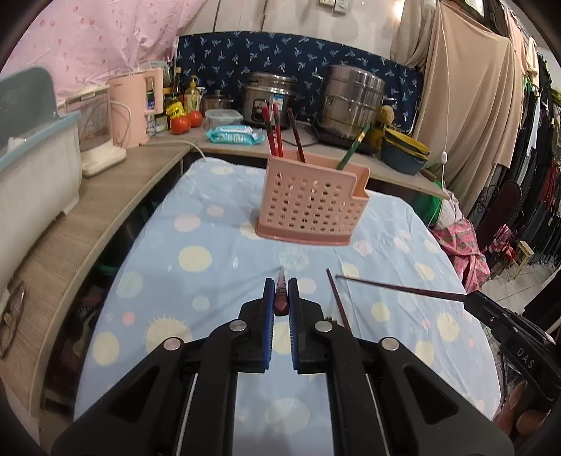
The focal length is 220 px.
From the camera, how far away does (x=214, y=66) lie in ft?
2.997

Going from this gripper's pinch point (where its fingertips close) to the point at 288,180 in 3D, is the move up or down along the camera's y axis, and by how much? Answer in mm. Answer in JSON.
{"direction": "up", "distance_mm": 105}

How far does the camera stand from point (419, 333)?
265mm

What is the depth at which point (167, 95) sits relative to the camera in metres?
0.762

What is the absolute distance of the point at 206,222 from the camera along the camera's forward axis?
0.375m

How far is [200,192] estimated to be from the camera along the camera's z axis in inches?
17.53

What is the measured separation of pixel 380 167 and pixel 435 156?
65.2cm

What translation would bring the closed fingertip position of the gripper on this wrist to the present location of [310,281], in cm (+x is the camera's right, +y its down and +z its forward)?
(4.6, 4.7, 19.3)

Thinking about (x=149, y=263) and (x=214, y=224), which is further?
(x=214, y=224)

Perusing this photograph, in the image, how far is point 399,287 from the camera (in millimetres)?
336

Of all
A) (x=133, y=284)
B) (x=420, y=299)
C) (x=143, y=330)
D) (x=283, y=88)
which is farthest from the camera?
(x=283, y=88)

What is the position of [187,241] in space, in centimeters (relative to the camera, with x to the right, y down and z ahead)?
(-15.5, 2.3, 33.3)

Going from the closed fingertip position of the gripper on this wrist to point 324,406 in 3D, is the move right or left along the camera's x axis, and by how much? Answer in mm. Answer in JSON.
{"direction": "right", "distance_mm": 49}

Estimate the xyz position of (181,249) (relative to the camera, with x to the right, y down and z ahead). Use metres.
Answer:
(-0.160, 0.034, 0.319)

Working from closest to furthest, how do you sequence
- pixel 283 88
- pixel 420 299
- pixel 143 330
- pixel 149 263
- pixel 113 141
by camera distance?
pixel 143 330 → pixel 149 263 → pixel 420 299 → pixel 113 141 → pixel 283 88

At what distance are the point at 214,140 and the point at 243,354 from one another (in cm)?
72.6

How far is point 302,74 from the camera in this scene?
0.952 metres

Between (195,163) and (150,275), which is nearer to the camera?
(150,275)

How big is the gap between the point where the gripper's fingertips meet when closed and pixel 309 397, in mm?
171

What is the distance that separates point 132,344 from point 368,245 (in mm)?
437

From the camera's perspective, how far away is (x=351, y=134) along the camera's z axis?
0.829m

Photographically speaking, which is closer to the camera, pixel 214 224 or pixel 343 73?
pixel 214 224

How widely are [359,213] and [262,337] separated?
0.339m

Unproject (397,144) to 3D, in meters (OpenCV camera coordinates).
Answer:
(0.479, -0.343, 0.749)

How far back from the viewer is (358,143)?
1.124ft

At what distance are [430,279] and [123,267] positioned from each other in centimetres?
57.3

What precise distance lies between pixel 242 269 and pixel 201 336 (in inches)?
4.75
